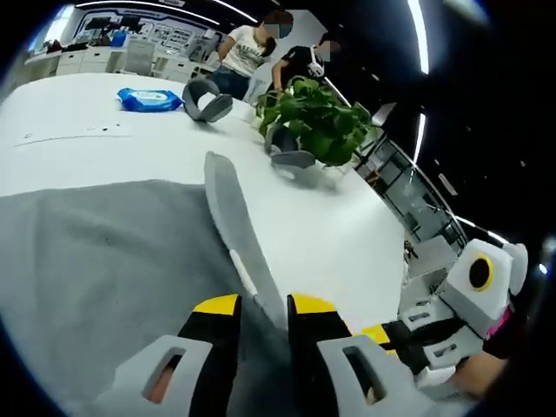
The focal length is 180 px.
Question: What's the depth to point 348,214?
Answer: It's roughly 55.9 cm from the lens.

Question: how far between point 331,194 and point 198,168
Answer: I'd say 44.3 cm.

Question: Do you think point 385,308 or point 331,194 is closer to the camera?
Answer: Point 385,308 sits closer.

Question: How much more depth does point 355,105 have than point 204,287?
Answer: 31.0 cm more distance.

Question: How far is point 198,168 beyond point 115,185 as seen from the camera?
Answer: Approximately 12.2 cm.

